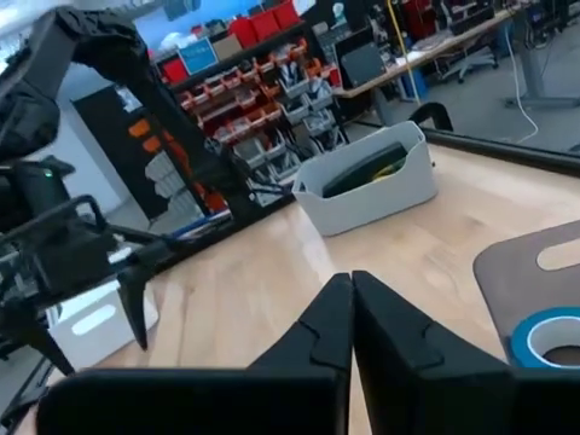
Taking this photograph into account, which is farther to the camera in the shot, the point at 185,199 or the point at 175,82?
the point at 185,199

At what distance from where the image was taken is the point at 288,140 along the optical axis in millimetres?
2414

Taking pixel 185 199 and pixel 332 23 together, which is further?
pixel 332 23

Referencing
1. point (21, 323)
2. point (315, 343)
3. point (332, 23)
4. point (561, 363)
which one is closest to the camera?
point (315, 343)

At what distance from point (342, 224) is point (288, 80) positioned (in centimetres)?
188.8

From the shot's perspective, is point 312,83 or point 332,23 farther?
point 332,23

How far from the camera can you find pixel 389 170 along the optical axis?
23.22 inches

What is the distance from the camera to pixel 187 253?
30.26 inches

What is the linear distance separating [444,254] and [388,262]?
0.063 meters

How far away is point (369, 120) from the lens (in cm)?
469.4

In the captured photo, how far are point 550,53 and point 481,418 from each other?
4880 mm

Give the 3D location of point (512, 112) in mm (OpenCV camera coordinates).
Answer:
(1739, -816, 2939)

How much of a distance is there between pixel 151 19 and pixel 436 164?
5.034 meters

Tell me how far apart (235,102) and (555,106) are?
7.411ft

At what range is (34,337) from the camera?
0.349 m

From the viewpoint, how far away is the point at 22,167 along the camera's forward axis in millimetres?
364

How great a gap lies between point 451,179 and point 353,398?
1.183 ft

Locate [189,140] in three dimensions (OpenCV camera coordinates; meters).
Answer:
(-0.171, -0.131, 0.676)

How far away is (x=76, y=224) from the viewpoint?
35.2 cm

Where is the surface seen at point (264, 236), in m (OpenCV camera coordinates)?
(-0.044, 0.033, 0.685)

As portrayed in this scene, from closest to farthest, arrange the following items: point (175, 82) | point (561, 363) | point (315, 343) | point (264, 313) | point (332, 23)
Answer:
point (315, 343) → point (561, 363) → point (264, 313) → point (175, 82) → point (332, 23)

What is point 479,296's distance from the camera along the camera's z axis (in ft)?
1.090

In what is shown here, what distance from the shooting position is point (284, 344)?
65mm
